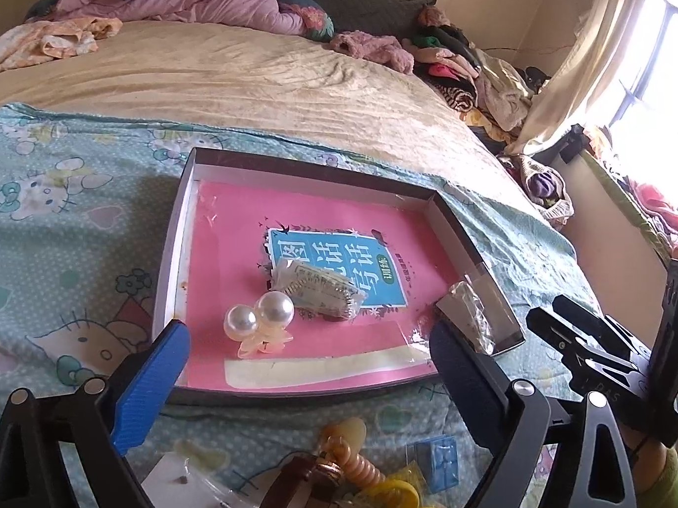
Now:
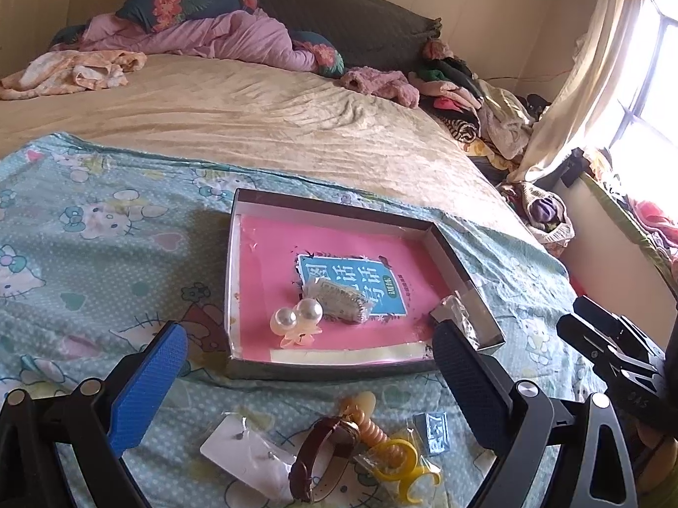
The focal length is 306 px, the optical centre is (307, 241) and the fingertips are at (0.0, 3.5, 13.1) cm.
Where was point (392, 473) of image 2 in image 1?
out of view
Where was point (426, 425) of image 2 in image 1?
[431, 456]
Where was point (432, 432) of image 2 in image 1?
[438, 466]
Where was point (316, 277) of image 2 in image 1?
[289, 258]
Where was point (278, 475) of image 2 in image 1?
out of view
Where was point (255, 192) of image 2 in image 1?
[218, 152]
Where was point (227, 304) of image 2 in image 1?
[165, 298]
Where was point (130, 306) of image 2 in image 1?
[56, 302]
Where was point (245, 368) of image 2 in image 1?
[187, 392]
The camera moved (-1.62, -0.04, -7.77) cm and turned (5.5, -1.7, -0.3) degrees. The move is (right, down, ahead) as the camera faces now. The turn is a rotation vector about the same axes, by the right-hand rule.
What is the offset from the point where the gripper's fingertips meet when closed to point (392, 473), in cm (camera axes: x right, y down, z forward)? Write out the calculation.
In image 1: out of view, so can't triangulate
Estimated depth ≈ 18.3 cm
Right of the camera ≈ 6.8 cm
Down from the camera ≈ 18.3 cm
Offset = (right, down, depth) − fingertips = (6.8, 18.3, 18.3) − (0.0, 3.5, 13.1) = (6.8, 14.8, 5.2) cm
Between the fingers? no
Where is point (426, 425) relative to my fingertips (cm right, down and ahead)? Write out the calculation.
In image 1: (431, 456)
Lens distortion: too large to triangulate
Estimated depth ≈ 21.4 cm
Right of the camera ≈ 10.3 cm
Down from the camera ≈ 15.9 cm
Offset = (right, down, depth) − fingertips = (10.3, 15.9, 21.4) − (0.0, 3.5, 13.1) = (10.3, 12.4, 8.3) cm
Between the fingers? no
